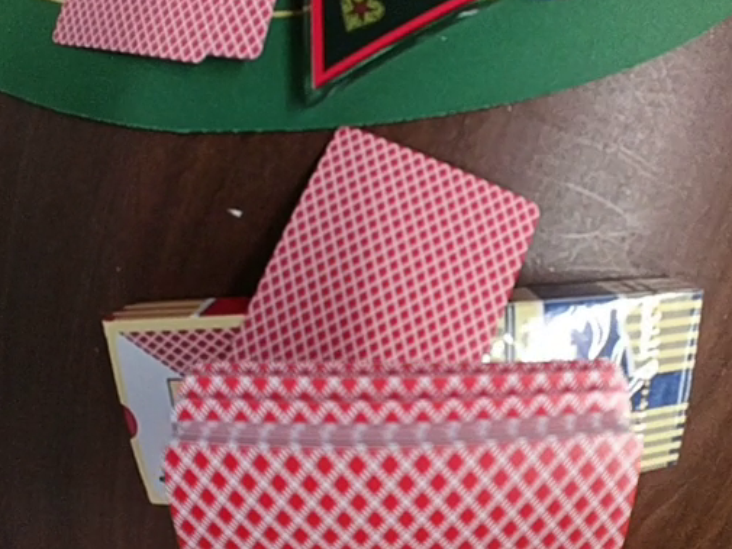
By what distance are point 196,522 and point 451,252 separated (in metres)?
0.094

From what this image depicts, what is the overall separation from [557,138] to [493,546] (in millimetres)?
121

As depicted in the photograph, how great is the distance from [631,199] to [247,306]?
0.124 metres

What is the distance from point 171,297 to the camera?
149 millimetres

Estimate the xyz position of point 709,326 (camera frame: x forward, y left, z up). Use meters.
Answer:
(0.150, -0.128, -0.019)

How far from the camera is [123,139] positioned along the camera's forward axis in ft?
0.456

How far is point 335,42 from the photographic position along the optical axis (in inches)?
4.79

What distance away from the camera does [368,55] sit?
12.2 cm

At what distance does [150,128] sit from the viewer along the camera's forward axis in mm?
136

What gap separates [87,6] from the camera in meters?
0.126

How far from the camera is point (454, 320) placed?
0.126 m

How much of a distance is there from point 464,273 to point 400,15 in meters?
0.073

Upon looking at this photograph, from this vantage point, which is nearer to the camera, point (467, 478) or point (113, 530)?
point (467, 478)

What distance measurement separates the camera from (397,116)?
135 millimetres

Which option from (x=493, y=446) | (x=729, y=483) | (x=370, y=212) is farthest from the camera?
(x=729, y=483)

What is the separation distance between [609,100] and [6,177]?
20.7 centimetres

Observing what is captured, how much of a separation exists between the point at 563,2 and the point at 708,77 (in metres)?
0.061

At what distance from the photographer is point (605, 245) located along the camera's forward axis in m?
0.145

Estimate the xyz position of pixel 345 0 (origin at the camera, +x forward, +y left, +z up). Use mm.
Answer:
(119, 6, 75)

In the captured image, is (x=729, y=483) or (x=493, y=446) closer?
(x=493, y=446)

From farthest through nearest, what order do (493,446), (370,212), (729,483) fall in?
(729,483)
(370,212)
(493,446)

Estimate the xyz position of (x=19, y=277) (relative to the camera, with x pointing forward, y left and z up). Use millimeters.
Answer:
(148, 127, 0)

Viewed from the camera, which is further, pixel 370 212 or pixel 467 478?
pixel 370 212
